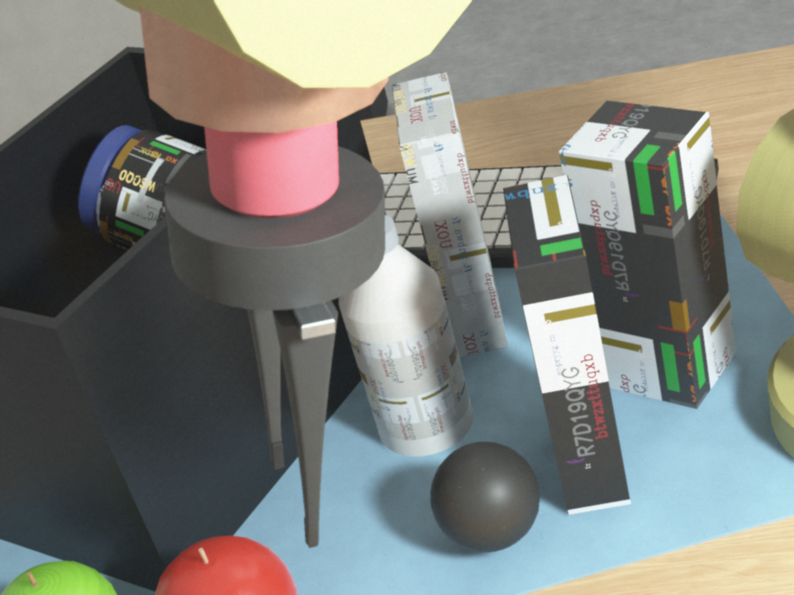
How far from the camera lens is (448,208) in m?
0.960

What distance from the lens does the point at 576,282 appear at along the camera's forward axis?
77.9 cm

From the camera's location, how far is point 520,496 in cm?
83.6

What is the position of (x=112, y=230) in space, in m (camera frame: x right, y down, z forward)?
(-0.195, -0.046, 0.972)

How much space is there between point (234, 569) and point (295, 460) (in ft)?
0.613

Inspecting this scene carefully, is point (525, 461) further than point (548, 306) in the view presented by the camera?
Yes

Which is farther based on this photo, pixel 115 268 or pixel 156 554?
pixel 156 554

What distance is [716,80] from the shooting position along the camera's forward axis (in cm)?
127.8

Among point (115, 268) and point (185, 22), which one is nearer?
point (185, 22)

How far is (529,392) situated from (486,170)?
280 millimetres

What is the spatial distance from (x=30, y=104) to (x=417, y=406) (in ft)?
5.146

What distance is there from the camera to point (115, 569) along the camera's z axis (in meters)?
0.921

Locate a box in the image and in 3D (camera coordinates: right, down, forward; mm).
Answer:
(566, 342), at (96, 26, 803)

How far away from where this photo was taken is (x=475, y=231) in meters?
0.972

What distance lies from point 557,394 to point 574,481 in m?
0.070

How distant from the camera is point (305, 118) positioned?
46.5 cm

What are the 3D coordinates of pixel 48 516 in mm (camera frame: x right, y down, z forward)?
(-227, 142, 923)

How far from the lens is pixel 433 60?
3.312 meters
